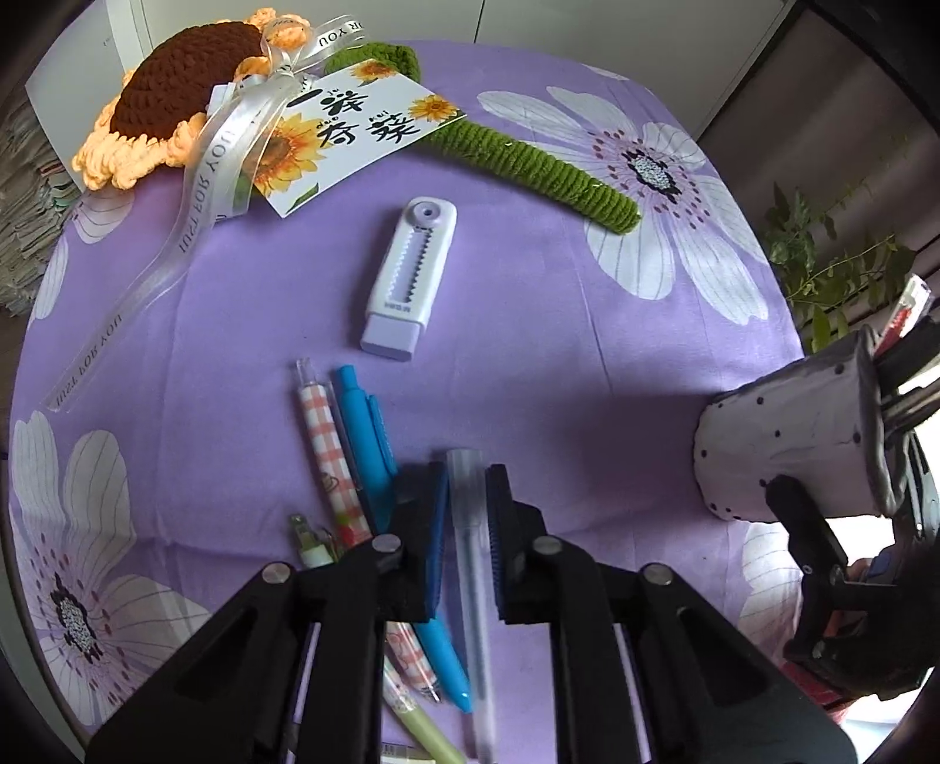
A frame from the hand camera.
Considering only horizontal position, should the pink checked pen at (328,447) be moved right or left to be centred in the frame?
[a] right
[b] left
[a] right
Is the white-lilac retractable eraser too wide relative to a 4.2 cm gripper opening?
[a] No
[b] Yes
[a] No
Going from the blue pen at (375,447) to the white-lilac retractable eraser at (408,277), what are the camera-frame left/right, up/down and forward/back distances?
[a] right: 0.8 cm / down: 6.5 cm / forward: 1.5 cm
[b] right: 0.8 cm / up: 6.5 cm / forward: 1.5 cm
[b] right: 0.8 cm / up: 6.5 cm / forward: 1.5 cm
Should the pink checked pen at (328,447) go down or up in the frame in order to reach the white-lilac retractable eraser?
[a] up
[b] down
[a] up
